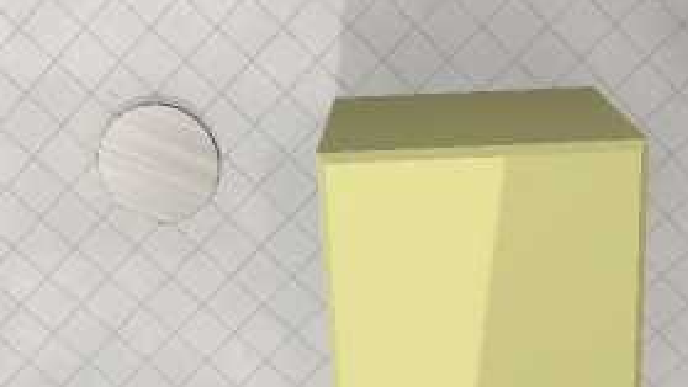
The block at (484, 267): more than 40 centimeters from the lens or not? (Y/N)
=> N
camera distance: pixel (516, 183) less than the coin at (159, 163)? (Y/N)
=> Y
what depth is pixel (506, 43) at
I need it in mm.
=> approx. 200 millimeters
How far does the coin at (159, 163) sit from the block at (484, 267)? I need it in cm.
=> approx. 7.9 centimeters
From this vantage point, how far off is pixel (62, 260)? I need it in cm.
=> approx. 21.7 centimeters
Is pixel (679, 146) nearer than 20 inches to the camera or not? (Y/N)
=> Y
